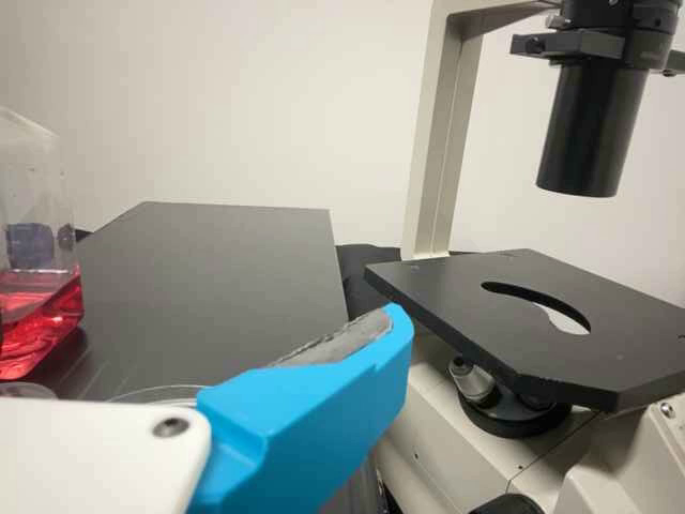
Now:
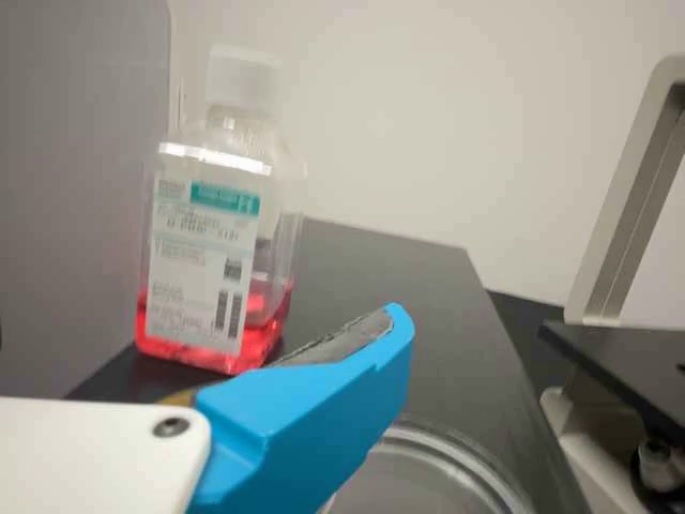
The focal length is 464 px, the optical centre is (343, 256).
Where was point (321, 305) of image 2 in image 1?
[143, 289]
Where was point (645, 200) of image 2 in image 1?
[448, 133]
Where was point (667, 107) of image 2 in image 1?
[448, 38]
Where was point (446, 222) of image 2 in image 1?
[327, 186]
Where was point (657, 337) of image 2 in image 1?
[474, 260]
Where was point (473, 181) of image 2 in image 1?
[345, 141]
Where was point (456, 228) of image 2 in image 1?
[338, 191]
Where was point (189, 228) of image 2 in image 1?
out of view
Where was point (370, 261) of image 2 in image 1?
[219, 235]
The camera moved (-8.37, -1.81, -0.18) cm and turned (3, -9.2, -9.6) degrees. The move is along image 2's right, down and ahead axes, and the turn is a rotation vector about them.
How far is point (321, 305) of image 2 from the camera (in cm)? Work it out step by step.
Same point in image 1: (143, 289)
Lens distortion: small
Corrected for the turn = (143, 289) rotated by (-3, 9.2, 9.6) degrees = (221, 285)
Parallax in x = 221 - 321 = -100 px
Pixels from centre = 221 - 343 = -122 px
Depth = (focal length · move right - pixels from centre · move ahead) / parallax = (464 · (-8.37) - (-122) · (-0.18)) / (-100) = (-3883.68 - 21.96) / (-100) = -3905.64 / (-100) = 39.1 cm
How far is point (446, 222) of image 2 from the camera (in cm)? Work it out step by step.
Same point in image 1: (327, 186)
Lens distortion: small
Corrected for the turn = (327, 186) rotated by (-3, 9.2, 9.6) degrees = (411, 215)
Parallax in x = 411 - 446 = -35 px
Pixels from centre = 411 - 343 = 68 px
Depth = (focal length · move right - pixels from centre · move ahead) / parallax = (464 · (-8.37) - 68 · (-0.18)) / (-35) = (-3883.68 - (-12.24)) / (-35) = -3871.44 / (-35) = 110.6 cm
